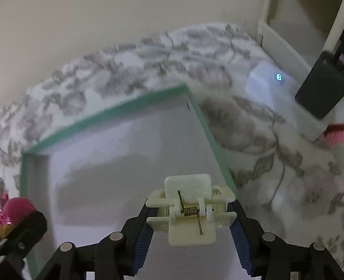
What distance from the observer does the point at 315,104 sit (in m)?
0.136

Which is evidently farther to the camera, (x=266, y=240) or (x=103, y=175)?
(x=103, y=175)

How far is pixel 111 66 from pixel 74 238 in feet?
0.829

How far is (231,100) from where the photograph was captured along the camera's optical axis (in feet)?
0.658

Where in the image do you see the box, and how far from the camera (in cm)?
(107, 114), 18.3 cm

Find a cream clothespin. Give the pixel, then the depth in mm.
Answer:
(190,210), 78 mm

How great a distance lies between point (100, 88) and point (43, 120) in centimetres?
11.3

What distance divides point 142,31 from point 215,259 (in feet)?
1.264

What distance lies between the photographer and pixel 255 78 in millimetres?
183

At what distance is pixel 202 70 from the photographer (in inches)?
9.13

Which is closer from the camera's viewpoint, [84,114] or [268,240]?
[268,240]

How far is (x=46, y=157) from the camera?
0.192m

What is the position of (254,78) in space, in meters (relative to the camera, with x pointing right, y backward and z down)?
(0.095, -0.184, -0.076)

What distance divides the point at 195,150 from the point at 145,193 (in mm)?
63

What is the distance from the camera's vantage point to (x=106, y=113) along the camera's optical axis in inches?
7.10

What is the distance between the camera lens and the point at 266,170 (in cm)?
15.5

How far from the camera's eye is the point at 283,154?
16.0cm

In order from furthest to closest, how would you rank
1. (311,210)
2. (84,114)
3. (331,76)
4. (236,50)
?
(236,50)
(84,114)
(311,210)
(331,76)

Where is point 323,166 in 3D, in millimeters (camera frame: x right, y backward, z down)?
(173, -146, 26)
